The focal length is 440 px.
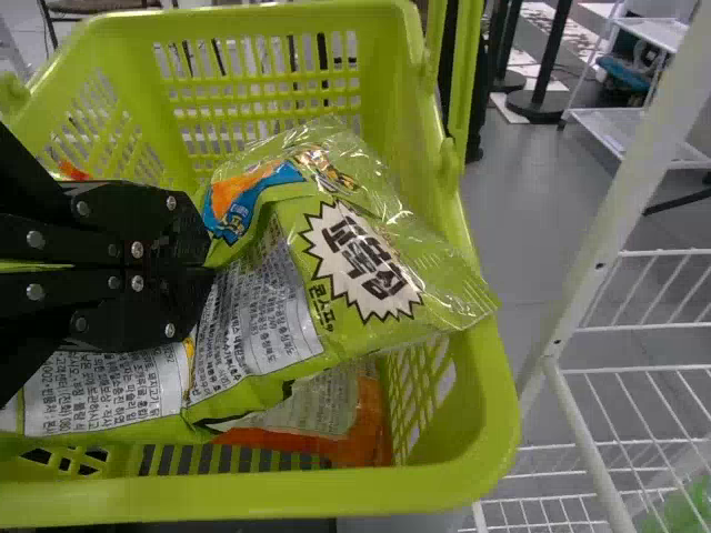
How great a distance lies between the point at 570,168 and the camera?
1.901 meters

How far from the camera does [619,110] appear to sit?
2.156 m

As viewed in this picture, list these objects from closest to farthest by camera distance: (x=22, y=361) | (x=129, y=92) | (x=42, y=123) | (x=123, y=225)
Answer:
(x=22, y=361) → (x=123, y=225) → (x=42, y=123) → (x=129, y=92)

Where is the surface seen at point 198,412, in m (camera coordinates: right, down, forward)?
(-0.061, 0.056, 0.164)

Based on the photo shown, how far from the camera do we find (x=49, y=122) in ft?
0.878

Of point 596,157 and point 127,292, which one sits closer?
point 127,292

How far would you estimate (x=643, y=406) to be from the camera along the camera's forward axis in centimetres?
109.2

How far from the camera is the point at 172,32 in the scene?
12.99 inches

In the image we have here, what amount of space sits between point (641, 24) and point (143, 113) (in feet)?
7.118

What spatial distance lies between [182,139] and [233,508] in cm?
34.3

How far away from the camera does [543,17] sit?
3842 millimetres

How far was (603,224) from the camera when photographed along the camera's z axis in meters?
0.251

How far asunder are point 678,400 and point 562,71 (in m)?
2.380

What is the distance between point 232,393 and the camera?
0.529 ft

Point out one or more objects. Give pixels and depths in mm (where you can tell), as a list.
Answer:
- green bag [262, 317]
- basket [488, 412]: 143 mm
- orange bag [367, 439]

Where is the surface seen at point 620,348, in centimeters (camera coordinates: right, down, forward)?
(73.4, 23.8, 122.6)

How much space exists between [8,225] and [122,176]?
26.8 centimetres

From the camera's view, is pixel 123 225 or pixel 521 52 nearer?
pixel 123 225
